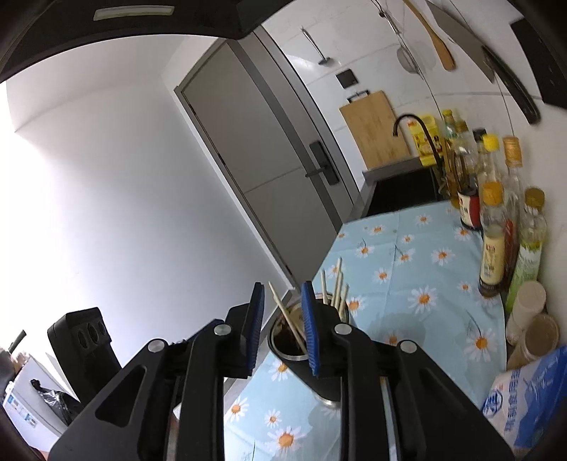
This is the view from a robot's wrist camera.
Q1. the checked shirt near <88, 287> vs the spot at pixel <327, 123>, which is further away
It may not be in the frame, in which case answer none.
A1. none

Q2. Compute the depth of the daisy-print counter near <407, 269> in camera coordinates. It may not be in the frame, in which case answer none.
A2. 0.43 m

